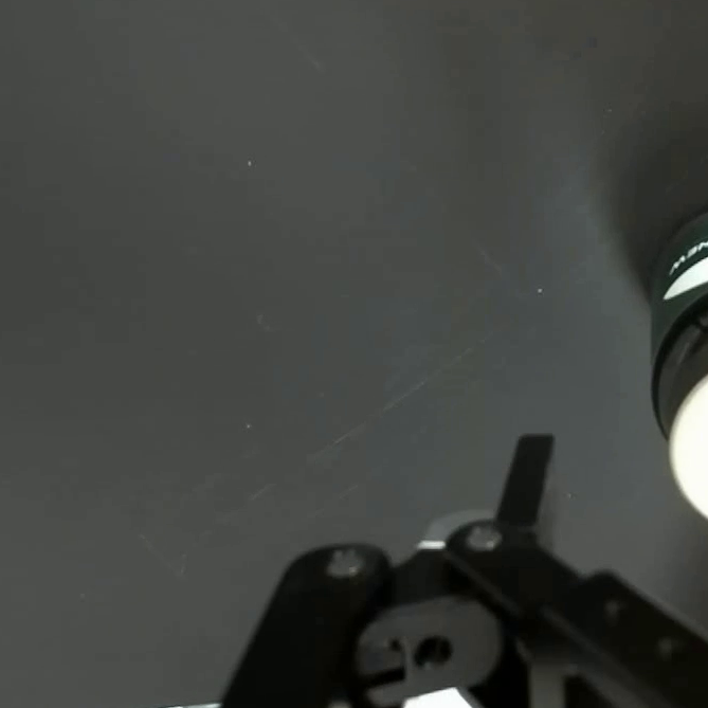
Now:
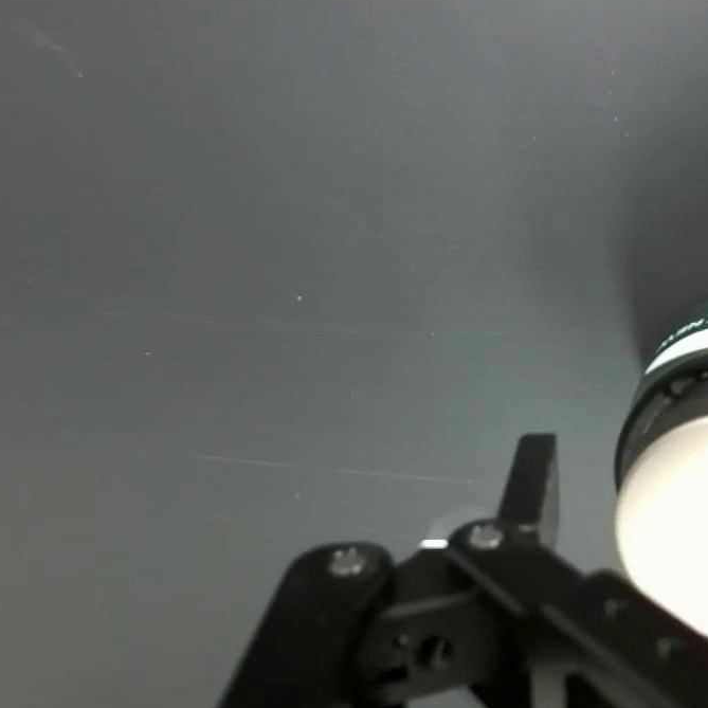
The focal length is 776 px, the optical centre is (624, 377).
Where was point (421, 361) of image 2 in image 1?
out of view
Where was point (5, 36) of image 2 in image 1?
out of view
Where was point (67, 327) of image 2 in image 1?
out of view
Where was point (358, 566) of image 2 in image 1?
on the gripper
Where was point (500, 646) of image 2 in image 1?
on the gripper
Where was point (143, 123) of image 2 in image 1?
out of view
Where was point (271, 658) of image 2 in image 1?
on the gripper
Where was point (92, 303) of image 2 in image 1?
out of view
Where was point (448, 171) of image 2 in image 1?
out of view
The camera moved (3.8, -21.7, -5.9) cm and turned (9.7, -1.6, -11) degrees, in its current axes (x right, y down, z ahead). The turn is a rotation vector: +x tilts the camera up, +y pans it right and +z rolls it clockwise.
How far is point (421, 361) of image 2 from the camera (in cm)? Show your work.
In image 1: out of view, so can't triangulate
Depth by eye: about 28.8 cm
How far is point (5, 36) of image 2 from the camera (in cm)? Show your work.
In image 1: out of view, so can't triangulate
Depth by eye: about 27.3 cm
